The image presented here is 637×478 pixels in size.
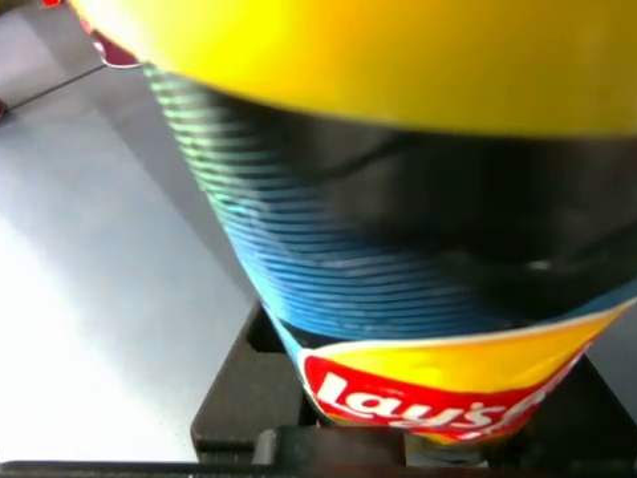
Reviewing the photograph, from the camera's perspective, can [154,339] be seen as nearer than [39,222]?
Yes

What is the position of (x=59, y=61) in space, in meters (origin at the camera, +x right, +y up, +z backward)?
(-0.243, 0.167, -0.428)

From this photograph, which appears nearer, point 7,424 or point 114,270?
point 7,424

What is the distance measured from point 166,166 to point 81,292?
10.6 cm

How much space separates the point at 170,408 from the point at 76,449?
4.4 cm

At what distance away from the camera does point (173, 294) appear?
0.26 meters

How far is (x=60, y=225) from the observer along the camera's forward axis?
0.991 ft

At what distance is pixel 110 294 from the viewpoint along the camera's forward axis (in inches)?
10.38

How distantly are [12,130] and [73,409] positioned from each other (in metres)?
0.26

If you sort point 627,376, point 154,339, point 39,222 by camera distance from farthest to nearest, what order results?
1. point 39,222
2. point 154,339
3. point 627,376

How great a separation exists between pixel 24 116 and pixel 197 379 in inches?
11.70

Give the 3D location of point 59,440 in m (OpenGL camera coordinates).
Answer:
(-0.123, -0.096, -0.216)

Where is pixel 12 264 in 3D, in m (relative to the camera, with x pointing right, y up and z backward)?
(-0.190, -0.016, -0.286)

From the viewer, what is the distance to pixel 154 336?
243 mm

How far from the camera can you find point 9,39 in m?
0.46

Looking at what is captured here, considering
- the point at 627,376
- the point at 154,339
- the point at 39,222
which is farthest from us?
the point at 39,222

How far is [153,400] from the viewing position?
22.2 centimetres

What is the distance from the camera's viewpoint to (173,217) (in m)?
0.29

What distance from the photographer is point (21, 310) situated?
0.867 feet

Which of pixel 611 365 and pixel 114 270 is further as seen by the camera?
pixel 114 270

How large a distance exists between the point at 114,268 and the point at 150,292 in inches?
1.26

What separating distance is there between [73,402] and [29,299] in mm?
78

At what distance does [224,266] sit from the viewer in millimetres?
265
